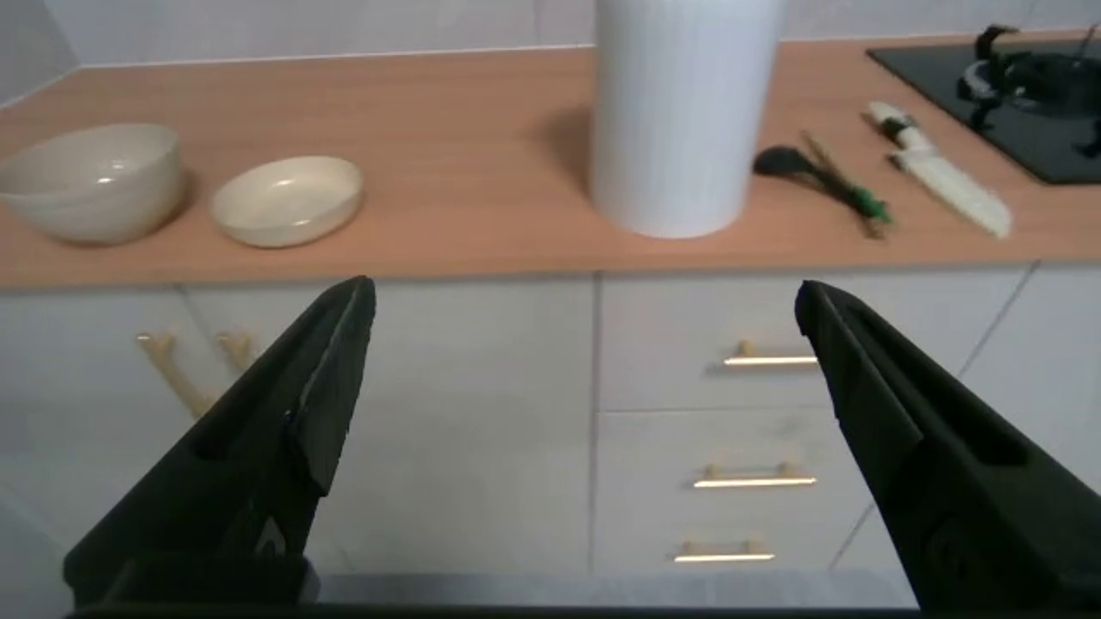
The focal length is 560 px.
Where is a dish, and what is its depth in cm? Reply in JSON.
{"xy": [289, 196], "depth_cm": 57.3}
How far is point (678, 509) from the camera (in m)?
0.82
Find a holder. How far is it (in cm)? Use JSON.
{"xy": [682, 112], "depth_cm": 41.9}
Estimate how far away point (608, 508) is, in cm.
81.4
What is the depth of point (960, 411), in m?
0.09
